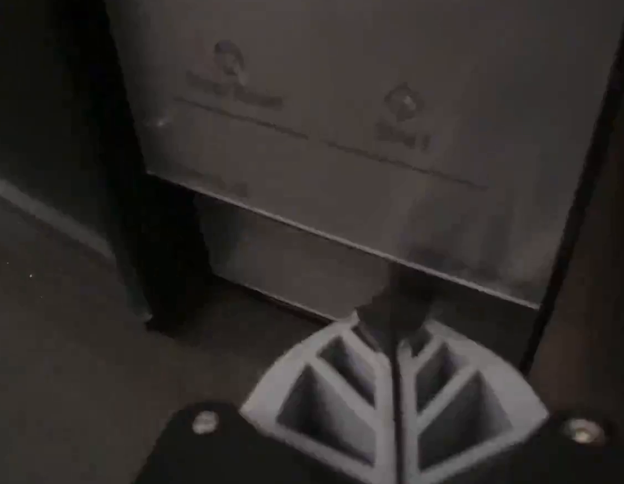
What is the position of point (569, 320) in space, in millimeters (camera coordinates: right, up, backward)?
(75, -25, -153)

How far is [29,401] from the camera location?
14.5cm

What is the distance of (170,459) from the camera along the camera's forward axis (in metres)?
0.075

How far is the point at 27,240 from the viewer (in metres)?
0.191

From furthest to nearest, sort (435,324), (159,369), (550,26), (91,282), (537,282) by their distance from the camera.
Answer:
1. (91,282)
2. (159,369)
3. (435,324)
4. (537,282)
5. (550,26)

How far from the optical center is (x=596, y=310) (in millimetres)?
154

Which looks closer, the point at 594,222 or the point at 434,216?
the point at 434,216

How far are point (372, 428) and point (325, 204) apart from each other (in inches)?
1.50

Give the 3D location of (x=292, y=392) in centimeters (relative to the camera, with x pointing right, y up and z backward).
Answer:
(-0.4, -2.5, -9.2)

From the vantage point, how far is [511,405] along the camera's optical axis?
0.083 metres

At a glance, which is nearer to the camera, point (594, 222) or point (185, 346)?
point (185, 346)

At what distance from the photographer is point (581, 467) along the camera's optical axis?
6.6 cm

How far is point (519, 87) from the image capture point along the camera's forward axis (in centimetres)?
6.4

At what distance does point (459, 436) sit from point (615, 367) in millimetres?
78

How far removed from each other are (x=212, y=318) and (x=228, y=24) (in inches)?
3.90

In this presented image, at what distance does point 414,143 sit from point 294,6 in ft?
0.086

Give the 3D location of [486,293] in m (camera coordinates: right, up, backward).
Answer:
(0.029, -0.009, -0.090)

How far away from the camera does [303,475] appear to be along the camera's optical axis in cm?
7.0

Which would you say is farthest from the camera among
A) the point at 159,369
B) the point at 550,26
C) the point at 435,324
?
the point at 159,369

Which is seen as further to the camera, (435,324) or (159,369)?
(159,369)

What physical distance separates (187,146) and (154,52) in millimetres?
19

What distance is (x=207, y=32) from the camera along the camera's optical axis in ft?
0.280

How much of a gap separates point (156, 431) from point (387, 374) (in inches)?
2.78
